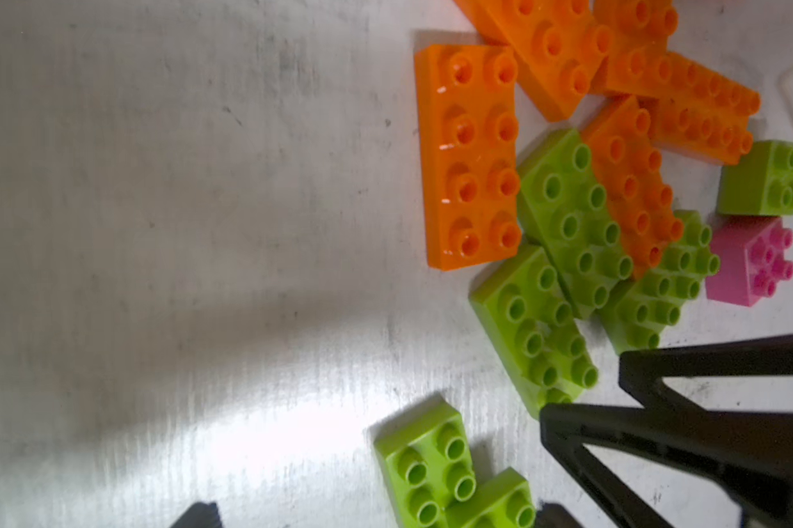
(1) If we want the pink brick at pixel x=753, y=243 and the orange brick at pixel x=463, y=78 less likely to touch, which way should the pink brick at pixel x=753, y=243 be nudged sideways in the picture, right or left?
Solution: Right.
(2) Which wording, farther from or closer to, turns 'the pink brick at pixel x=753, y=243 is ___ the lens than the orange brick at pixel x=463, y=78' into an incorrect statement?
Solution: Closer to.
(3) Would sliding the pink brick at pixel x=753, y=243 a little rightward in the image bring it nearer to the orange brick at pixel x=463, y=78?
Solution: No.
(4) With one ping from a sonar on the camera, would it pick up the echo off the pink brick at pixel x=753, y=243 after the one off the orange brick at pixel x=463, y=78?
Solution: Yes.
